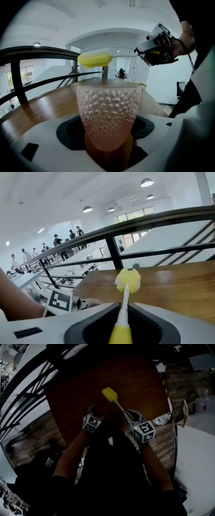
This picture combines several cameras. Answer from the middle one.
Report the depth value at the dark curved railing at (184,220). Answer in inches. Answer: 14.2
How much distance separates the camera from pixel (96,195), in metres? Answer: 5.171
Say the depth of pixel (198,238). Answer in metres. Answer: 1.364
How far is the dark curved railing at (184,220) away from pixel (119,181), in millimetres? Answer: 5712
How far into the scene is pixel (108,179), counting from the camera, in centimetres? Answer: 391.2
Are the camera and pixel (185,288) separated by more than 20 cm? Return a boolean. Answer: True
